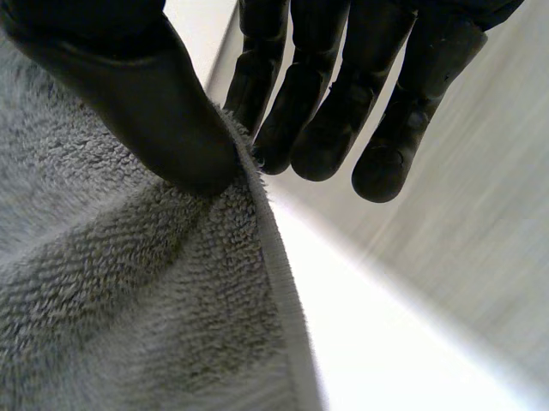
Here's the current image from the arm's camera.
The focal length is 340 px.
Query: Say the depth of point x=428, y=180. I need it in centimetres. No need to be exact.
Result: Approximately 54 centimetres.
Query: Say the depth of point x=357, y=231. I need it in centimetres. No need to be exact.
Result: Approximately 61 centimetres.
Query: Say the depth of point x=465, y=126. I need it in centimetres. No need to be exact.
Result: Approximately 50 centimetres.
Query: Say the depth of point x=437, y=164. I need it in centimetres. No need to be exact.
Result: Approximately 53 centimetres.
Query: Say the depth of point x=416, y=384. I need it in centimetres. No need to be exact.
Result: Approximately 40 centimetres.
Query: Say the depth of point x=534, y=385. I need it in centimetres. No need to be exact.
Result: Approximately 45 centimetres.
